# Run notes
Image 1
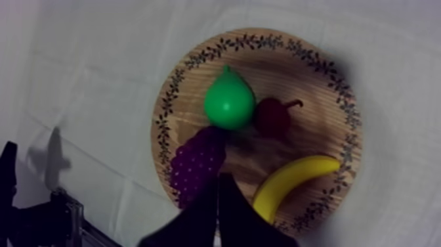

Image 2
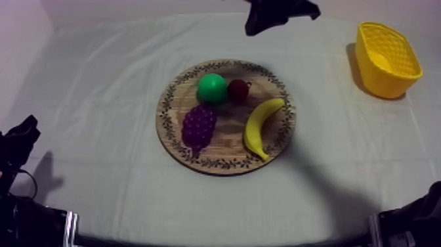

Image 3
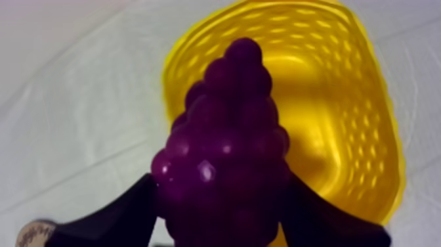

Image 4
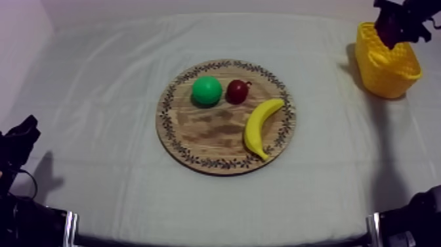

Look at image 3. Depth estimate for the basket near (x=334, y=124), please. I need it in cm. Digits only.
27.2
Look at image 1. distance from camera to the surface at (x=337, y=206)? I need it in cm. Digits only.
30.5
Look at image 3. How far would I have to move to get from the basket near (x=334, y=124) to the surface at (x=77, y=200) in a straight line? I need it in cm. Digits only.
36.6
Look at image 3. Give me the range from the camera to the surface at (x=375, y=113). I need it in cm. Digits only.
21.1
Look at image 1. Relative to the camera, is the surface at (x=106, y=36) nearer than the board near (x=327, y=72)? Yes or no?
no
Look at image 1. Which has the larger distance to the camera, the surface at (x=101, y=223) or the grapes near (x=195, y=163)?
surface at (x=101, y=223)
